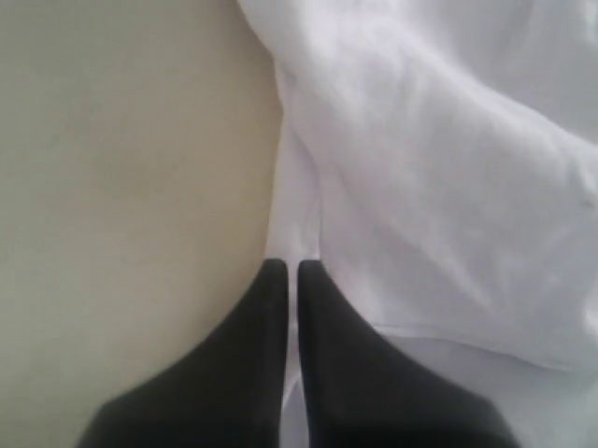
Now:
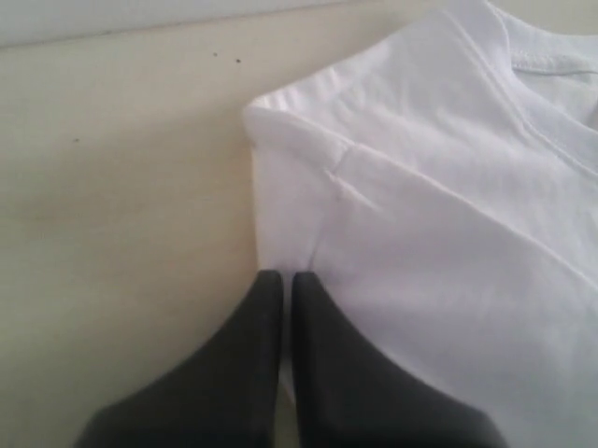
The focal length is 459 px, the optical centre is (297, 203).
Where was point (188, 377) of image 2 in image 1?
on the gripper
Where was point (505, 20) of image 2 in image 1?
out of view
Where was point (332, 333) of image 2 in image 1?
on the gripper
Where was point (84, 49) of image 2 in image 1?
out of view
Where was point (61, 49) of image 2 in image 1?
out of view
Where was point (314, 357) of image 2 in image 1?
on the gripper
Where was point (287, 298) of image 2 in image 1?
on the gripper
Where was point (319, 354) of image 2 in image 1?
on the gripper
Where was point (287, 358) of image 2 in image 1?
on the gripper
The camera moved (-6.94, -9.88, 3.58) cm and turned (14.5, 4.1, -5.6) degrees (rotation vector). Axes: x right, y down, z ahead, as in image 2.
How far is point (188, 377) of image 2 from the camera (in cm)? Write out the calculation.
Same point in image 1: it moves with the camera, so can't triangulate
Estimated depth ≈ 6.6 cm
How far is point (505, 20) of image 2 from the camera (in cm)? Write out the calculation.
Same point in image 1: out of view, so can't triangulate
Estimated depth ≈ 19.8 cm
